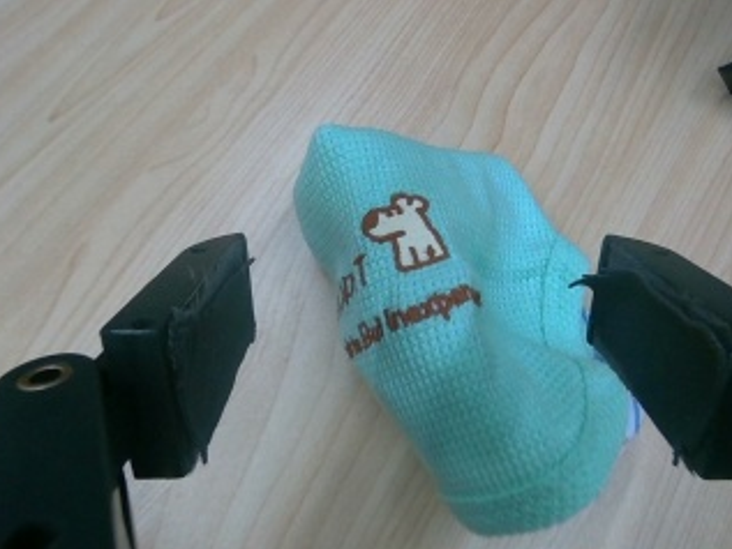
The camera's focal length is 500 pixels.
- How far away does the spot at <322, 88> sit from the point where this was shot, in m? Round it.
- 0.24m
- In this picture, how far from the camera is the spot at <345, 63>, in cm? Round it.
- 24cm
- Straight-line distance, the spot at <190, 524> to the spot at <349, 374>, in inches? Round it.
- 3in
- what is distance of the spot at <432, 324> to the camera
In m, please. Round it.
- 0.14m
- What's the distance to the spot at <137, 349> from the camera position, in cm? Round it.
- 7cm
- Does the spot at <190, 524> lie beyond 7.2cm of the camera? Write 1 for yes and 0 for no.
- 1
